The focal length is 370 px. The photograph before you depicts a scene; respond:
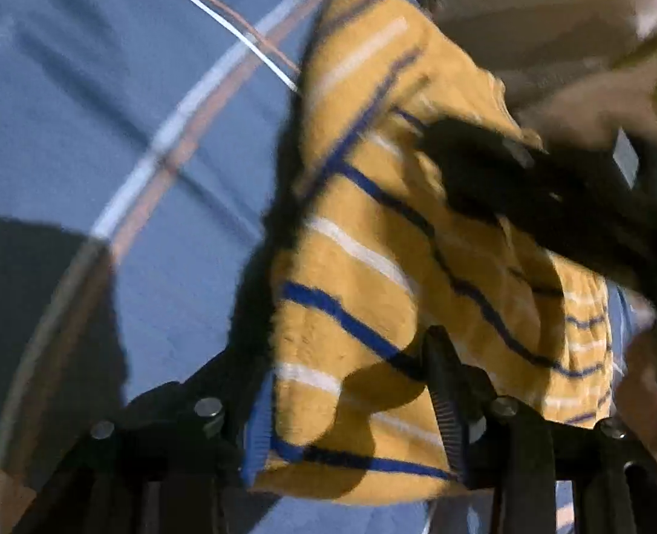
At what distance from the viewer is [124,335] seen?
0.096m

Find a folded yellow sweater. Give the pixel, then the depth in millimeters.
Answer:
[361,253], 120 millimeters

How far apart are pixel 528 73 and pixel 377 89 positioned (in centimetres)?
25.8

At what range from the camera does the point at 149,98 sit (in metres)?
0.107

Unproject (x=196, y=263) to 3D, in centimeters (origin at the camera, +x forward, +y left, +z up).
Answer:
(11.3, 4.2, 0.1)

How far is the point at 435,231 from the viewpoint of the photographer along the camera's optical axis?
0.143m

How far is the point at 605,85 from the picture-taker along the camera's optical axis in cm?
24.0

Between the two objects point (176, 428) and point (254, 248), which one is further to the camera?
point (254, 248)

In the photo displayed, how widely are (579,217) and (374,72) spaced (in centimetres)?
10.8

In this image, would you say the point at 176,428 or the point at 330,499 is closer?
the point at 176,428

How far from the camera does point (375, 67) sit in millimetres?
153

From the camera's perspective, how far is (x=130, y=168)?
0.336 feet

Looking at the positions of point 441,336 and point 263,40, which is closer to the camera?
point 441,336

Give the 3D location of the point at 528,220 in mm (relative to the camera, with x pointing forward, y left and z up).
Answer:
(123, -74, 16)

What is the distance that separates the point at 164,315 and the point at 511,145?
0.125 meters

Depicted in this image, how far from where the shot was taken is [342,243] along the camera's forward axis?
0.117 metres

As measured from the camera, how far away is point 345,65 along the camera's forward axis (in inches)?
5.67

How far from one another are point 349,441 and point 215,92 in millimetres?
129

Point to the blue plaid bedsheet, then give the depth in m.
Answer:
(58, 72), 0.086 m
